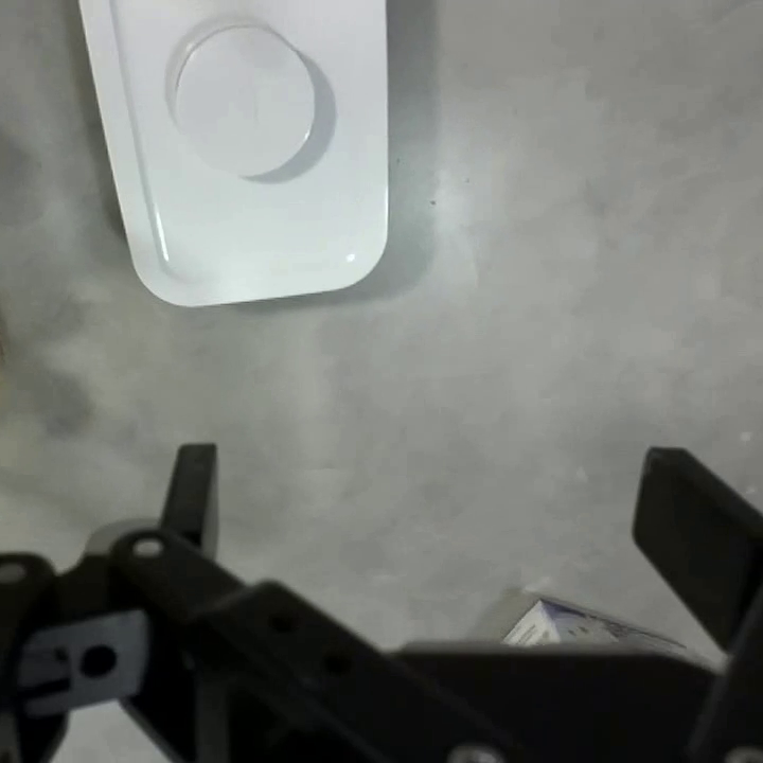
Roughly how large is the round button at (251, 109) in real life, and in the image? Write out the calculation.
True size: about 5.8 cm
Endpoints: (201, 40), (288, 160)
Size in the image = sqrt((288 - 201)^2 + (160 - 40)^2) = 148 px
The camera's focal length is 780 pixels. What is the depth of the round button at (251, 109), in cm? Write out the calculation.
Depth = focal length * true size / size in the image = 780 * 5.8 / 148 = 30.6 cm
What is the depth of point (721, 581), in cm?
13.1
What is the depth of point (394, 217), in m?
0.349
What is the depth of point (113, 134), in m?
0.316
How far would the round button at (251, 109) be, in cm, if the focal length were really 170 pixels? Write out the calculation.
Depth = focal length * true size / size in the image = 170 * 5.8 / 148 = 6.7 cm
